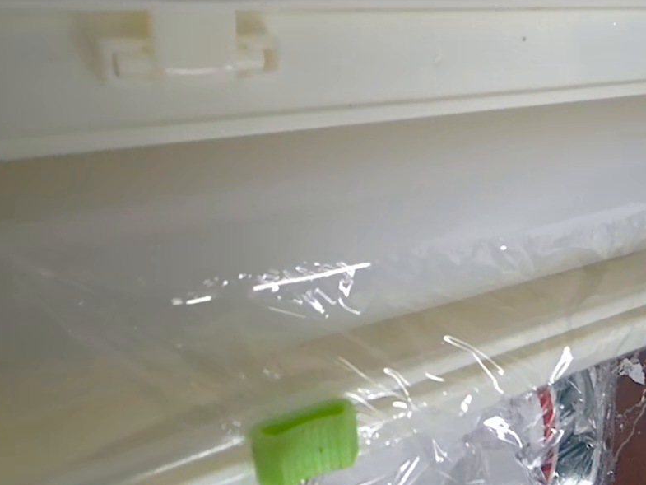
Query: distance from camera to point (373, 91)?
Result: 9.8 centimeters.
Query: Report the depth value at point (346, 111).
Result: 9.7 centimeters.
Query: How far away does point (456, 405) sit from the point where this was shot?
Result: 13.5 centimeters.
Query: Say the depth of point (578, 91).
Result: 11.9 centimeters.
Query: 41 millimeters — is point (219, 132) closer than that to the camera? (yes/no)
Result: No.
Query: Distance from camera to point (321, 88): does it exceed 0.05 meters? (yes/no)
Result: Yes.
